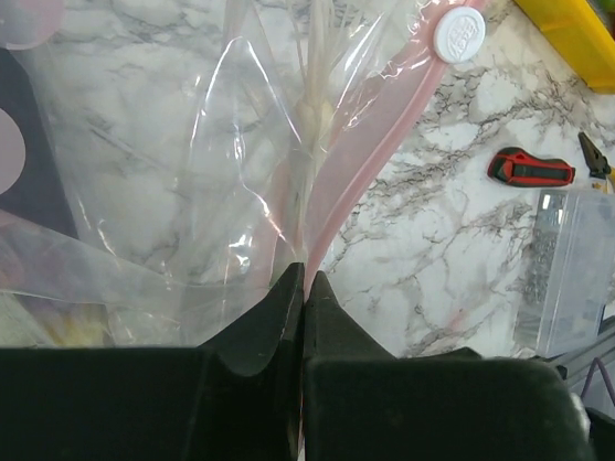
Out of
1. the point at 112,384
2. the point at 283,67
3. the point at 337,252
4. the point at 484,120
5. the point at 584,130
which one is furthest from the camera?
the point at 584,130

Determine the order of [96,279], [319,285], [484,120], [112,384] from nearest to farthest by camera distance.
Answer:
1. [112,384]
2. [319,285]
3. [96,279]
4. [484,120]

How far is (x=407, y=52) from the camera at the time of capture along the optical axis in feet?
1.135

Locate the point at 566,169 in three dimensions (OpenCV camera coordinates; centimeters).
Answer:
(30.6, -7.2, 49.5)

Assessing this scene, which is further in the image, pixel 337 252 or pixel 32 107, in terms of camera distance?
pixel 337 252

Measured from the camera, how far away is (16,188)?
0.748 feet

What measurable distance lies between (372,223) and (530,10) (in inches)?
10.61

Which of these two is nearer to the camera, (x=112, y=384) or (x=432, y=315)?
(x=112, y=384)

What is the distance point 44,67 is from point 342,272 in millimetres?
244

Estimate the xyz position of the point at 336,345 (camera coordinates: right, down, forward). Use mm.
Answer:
(5, 22, 81)

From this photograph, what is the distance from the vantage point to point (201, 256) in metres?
0.290

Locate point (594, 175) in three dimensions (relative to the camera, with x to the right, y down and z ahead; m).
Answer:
(0.384, -0.073, 0.559)

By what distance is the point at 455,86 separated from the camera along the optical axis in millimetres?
391

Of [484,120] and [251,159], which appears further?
[484,120]

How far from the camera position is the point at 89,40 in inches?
9.17

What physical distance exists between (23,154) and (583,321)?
604 millimetres

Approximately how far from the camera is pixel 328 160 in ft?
1.016

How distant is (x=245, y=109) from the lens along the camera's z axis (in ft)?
0.942

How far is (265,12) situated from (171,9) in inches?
2.41

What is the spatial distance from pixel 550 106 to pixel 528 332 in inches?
10.60

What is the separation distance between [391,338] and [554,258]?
230mm

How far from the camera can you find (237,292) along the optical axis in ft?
1.016

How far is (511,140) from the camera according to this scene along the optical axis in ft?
1.485
